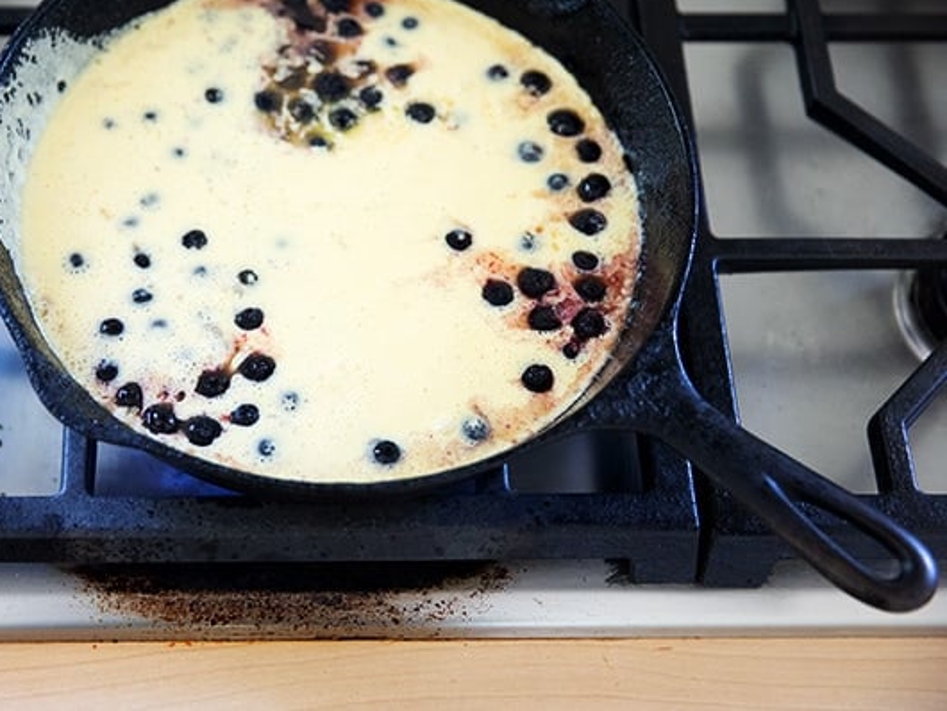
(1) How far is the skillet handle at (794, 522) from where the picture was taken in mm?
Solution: 801 millimeters
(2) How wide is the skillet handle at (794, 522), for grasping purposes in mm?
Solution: 25 millimeters
